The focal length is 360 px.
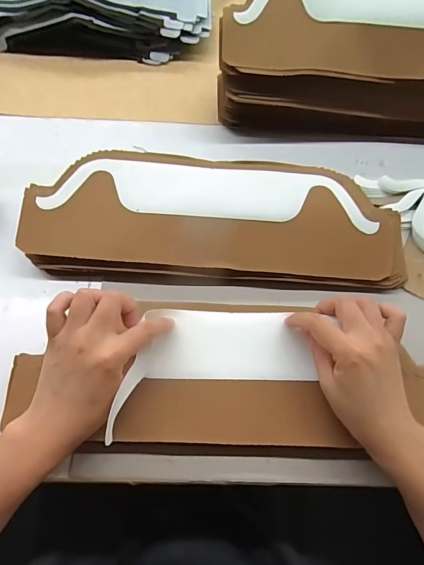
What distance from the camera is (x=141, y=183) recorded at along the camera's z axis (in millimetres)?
418

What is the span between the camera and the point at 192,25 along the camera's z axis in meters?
0.552

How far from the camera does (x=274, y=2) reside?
0.444 metres

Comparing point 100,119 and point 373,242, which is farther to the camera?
point 100,119

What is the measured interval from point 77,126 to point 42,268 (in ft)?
0.778

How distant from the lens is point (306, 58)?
1.508 feet

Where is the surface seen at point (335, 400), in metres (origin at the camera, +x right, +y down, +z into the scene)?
(0.108, 0.104, 0.315)

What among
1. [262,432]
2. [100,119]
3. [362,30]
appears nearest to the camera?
[262,432]

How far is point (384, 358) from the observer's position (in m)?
0.303

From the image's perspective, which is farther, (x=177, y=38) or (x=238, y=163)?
(x=177, y=38)

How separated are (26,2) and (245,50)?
0.346 meters

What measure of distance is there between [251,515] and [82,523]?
0.244 meters

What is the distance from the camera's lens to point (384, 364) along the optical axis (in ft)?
0.988

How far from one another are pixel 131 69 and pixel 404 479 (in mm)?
629

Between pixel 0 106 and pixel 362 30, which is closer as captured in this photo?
pixel 362 30

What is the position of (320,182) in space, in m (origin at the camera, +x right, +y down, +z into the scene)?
(0.126, -0.117, 0.421)

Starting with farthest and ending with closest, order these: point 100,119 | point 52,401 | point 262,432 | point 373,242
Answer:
point 100,119
point 373,242
point 262,432
point 52,401

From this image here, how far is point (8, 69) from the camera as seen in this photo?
0.535 m

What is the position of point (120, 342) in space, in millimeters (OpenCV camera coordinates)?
(-77, 51, 304)

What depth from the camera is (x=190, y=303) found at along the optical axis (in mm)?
383

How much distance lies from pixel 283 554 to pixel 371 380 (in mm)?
273

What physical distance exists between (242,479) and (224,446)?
34 mm

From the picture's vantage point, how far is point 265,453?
33.3 centimetres
